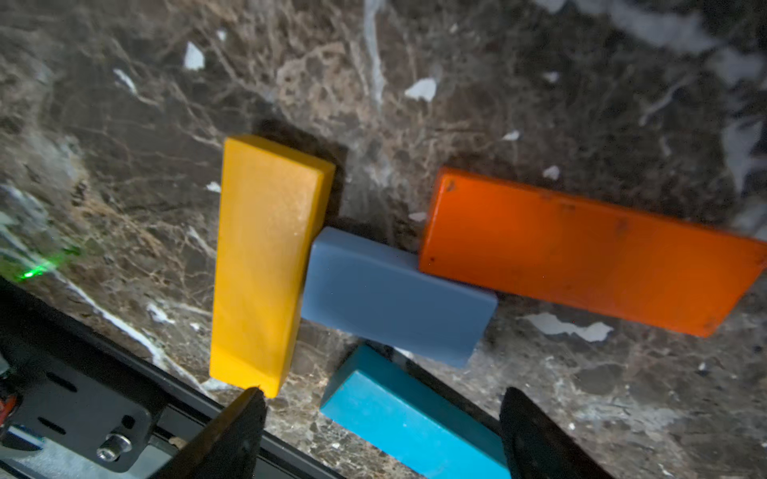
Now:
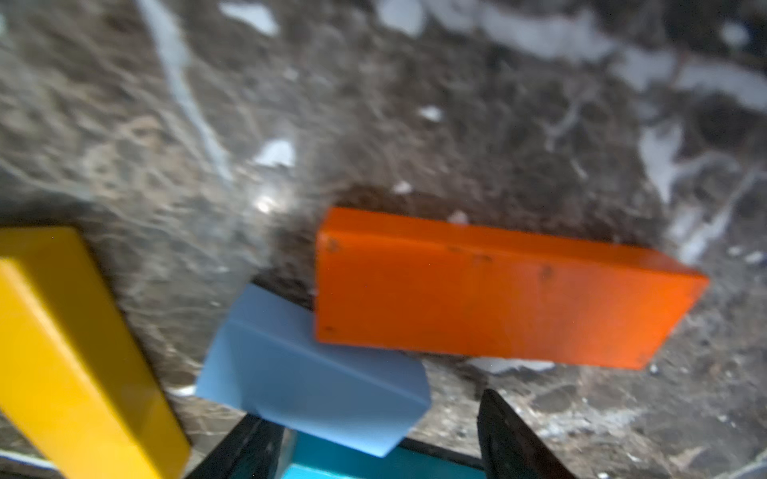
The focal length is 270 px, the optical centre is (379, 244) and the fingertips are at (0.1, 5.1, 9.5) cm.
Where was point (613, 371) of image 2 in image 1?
[662, 357]
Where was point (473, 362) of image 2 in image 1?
[530, 318]
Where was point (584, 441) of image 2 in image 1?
[618, 436]
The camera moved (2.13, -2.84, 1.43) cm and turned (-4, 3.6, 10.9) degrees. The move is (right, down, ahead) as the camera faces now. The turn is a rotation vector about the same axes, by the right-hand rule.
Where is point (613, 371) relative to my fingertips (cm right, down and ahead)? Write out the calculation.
Match in image 1: (662, 357)
Lens distortion: small
Without the rotation = (662, 357) rotated by (4, -3.6, -10.9) degrees = (637, 280)
Parallax in y = 280 - 371 = -91 px
Pixels from centre = 280 - 244 = 36 px
Depth = (focal length × move down - pixels from centre × move ahead) / parallax = (270 × (-2.84) - 36 × 1.43) / (-91) = (-766.8 - 51.48) / (-91) = -818.28 / (-91) = 9.0 cm
Right of the camera ≈ 7.8 cm
Down from the camera ≈ 4.0 cm
From the fingertips = (right, down, depth) - fingertips = (7.8, 4.0, 9.0) - (0.1, 5.1, 9.5) = (7.7, -1.1, -0.5) cm
Between the fingers? no
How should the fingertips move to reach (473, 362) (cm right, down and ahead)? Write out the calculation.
Match in image 1: (530, 318)
Lens distortion: small
Without the rotation = (530, 318) rotated by (4, -3.6, -10.9) degrees = (516, 269)
Parallax in y = 269 - 362 = -93 px
Pixels from centre = 269 - 244 = 25 px
Depth = (focal length × move down - pixels from centre × move ahead) / parallax = (270 × (-2.84) - 25 × 1.43) / (-93) = (-766.8 - 35.75) / (-93) = -802.55 / (-93) = 8.6 cm
Right of the camera ≈ 3.0 cm
Down from the camera ≈ 3.5 cm
From the fingertips = (right, down, depth) - fingertips = (3.0, 3.5, 8.6) - (0.1, 5.1, 9.5) = (2.9, -1.6, -0.9) cm
Between the fingers? maybe
